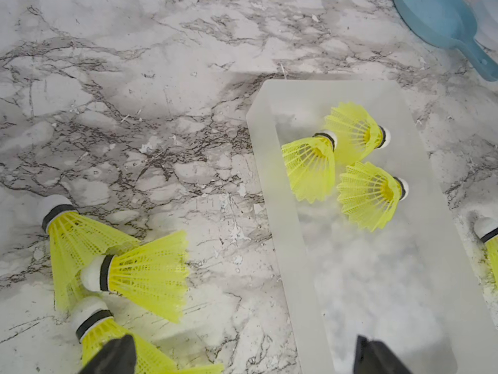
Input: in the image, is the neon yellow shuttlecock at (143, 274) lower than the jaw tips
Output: No
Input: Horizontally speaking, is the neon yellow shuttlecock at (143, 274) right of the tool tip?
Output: No
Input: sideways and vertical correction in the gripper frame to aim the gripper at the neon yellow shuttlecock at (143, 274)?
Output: 2.9 inches to the left, then 3.6 inches down
